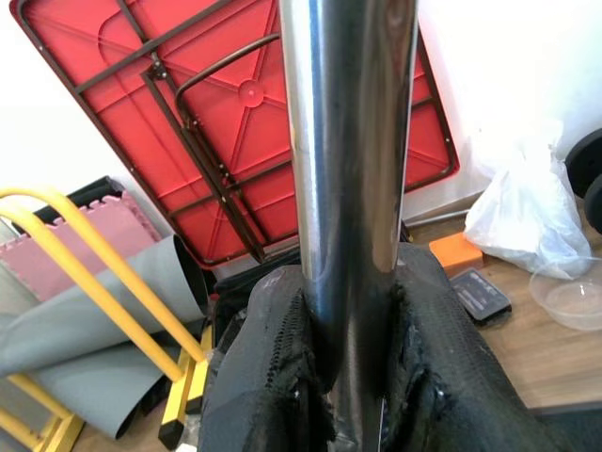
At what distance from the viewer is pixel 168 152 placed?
1097 mm

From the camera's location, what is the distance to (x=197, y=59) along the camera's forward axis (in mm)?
963

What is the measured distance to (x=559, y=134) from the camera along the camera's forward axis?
0.891 m

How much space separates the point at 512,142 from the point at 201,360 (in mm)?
1036

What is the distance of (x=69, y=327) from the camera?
105.5cm

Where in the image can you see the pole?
(349, 189)

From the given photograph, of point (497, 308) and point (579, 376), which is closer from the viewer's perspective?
point (579, 376)

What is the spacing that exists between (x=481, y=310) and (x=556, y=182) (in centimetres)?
33.1

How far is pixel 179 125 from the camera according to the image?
990 millimetres

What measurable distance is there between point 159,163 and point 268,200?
1.094 ft

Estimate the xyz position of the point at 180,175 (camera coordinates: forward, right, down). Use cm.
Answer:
(113.2, -35.5, -13.7)

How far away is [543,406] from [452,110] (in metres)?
0.728

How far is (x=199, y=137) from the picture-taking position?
3.377 feet

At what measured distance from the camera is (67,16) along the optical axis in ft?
3.071

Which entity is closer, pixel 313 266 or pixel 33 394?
pixel 313 266

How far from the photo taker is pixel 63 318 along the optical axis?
1.067 meters

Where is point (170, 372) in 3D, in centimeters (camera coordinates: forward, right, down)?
(110.7, -37.5, 43.3)

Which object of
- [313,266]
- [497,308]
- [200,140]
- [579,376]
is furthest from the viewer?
[200,140]
